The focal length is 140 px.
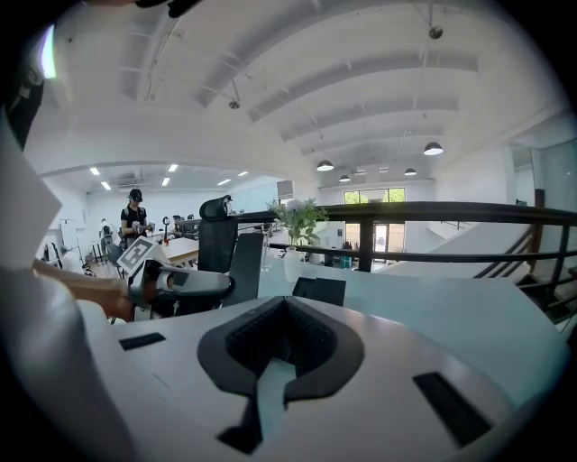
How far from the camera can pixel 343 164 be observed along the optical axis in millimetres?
6002

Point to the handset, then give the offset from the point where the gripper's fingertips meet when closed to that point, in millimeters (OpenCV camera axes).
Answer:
(245, 264), offset (-54, -1, 81)

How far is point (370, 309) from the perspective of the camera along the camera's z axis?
1.037 feet

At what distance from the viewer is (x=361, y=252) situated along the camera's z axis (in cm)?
58.9

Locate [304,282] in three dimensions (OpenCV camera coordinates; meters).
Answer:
(0.041, 0.139, 0.333)

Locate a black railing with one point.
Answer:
(434, 217)

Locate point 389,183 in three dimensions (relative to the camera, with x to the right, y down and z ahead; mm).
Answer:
(4971, -2200, 5588)

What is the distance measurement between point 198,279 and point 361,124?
5281mm

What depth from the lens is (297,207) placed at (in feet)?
1.54

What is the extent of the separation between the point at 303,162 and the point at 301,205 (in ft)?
19.58

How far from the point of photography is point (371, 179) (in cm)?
575.7

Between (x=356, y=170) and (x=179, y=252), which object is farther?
(x=356, y=170)

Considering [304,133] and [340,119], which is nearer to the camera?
[340,119]

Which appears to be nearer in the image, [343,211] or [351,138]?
[343,211]

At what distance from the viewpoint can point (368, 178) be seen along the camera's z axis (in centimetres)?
582.3

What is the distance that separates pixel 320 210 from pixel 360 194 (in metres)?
7.15

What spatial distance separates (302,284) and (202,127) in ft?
12.98

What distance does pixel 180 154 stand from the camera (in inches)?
93.91

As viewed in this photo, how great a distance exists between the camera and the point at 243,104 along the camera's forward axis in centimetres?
255.7
